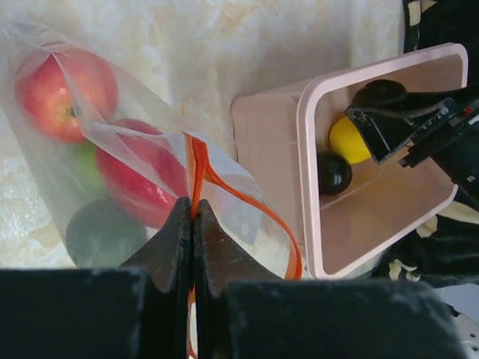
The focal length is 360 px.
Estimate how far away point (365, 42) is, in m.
0.55
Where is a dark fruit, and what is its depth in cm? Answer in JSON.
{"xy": [334, 169], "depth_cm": 48.4}
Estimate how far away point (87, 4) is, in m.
0.34
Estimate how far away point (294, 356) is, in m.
0.03
